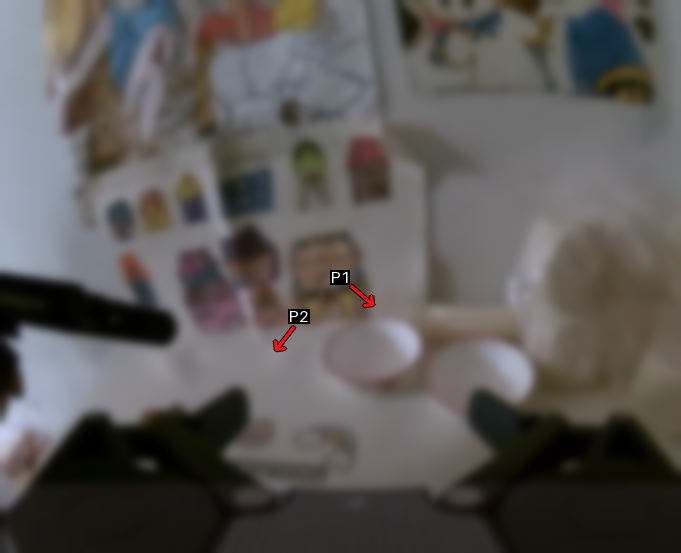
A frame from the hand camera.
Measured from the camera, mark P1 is 36.5 centimetres away.
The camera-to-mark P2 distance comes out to 38.6 centimetres.
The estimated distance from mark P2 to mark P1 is 11.6 centimetres.
